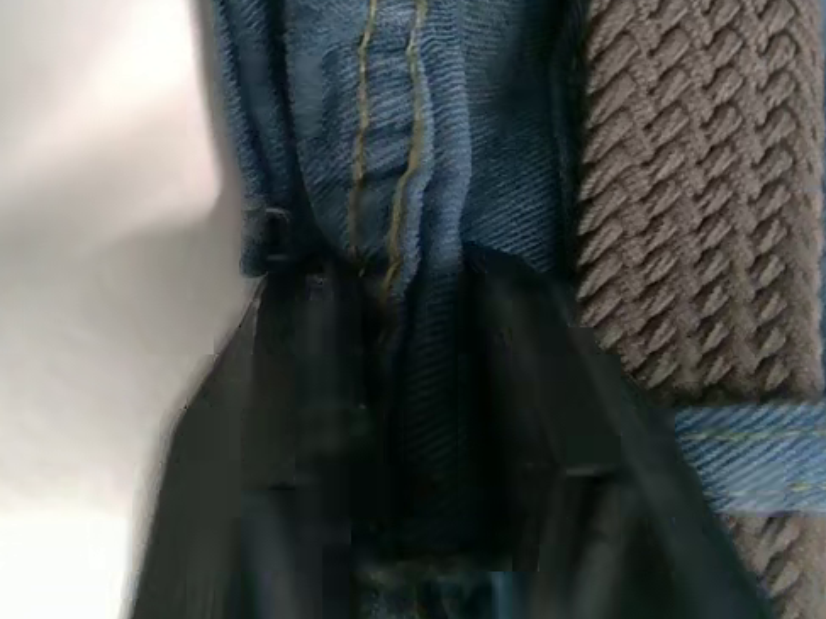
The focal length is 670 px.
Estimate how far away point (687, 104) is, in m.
0.083
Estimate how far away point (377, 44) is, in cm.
8.5
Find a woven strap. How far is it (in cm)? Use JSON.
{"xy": [706, 109], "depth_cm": 8.3}
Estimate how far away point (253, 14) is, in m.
0.091
